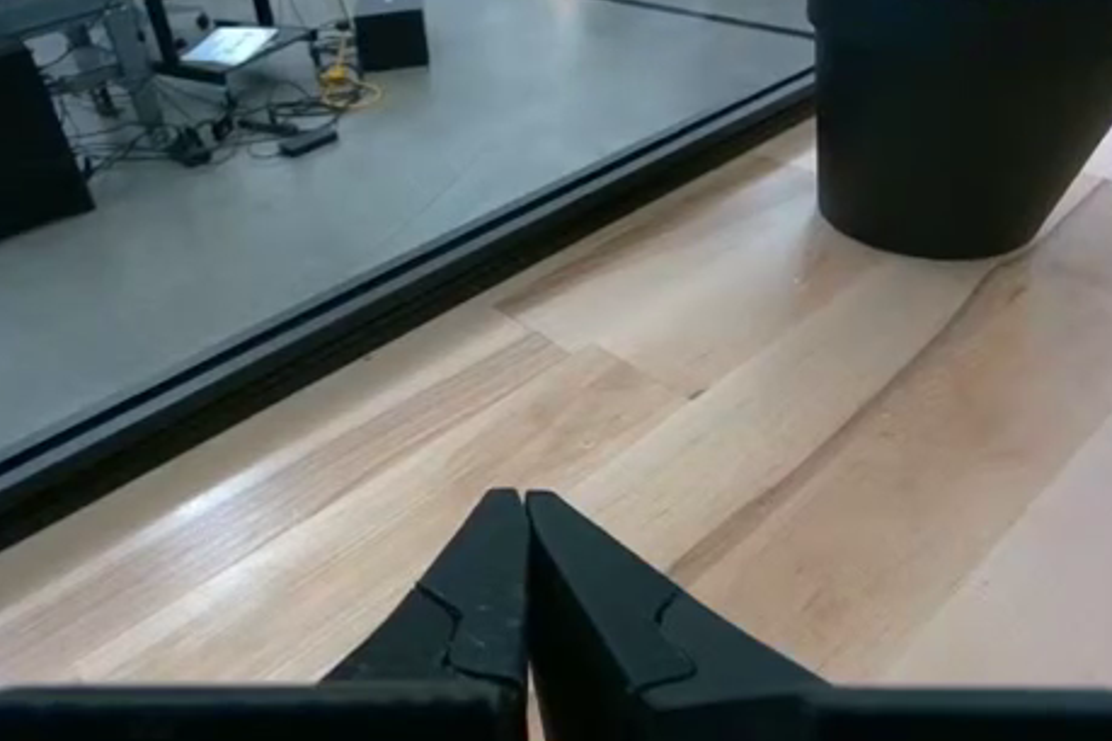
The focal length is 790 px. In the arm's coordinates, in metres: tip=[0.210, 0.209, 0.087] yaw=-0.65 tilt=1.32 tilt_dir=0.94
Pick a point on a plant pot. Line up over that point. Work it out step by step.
Plant pot: at (992, 90)
Where the gripper would land: below the image
Offset right in the image ≈ 0.159 m
Offset up in the image ≈ 0.174 m
Image right, in the arm's axes = (cos(yaw), sin(yaw)) = (cos(-0.65), sin(-0.65)) = (0.796, -0.605)
Image up, in the arm's axes = (-sin(yaw), cos(yaw)) = (0.605, 0.796)
Move = offset right * image right + offset up * image up = 0.159 * (0.796, -0.605) + 0.174 * (0.605, 0.796) = (0.232, 0.042) m
New position = tip + move = (0.210, 0.209) + (0.232, 0.042) = (0.442, 0.251) m
Distance to move = sqrt(0.232^2 + 0.042^2) = 0.236 m
Already lined up (within 0.02 m)? 0.236 >= 0.02, so no
